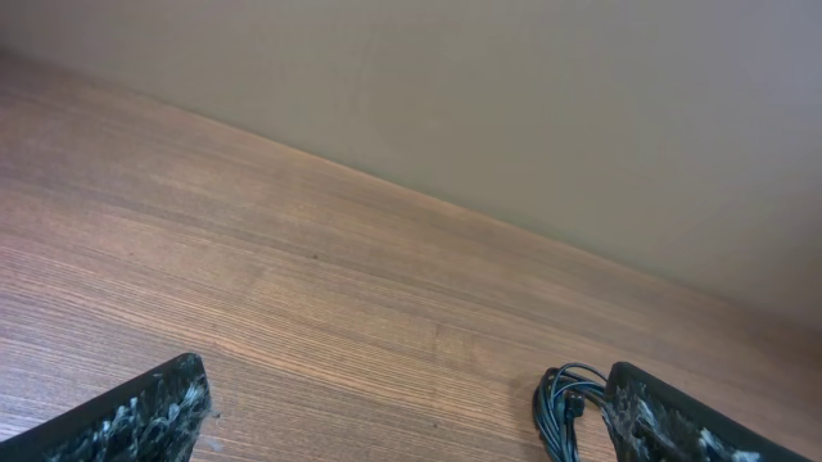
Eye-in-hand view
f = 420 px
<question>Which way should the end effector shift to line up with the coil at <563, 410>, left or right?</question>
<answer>right</answer>
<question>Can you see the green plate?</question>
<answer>nope</answer>
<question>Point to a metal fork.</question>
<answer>There isn't a metal fork in this view.</answer>
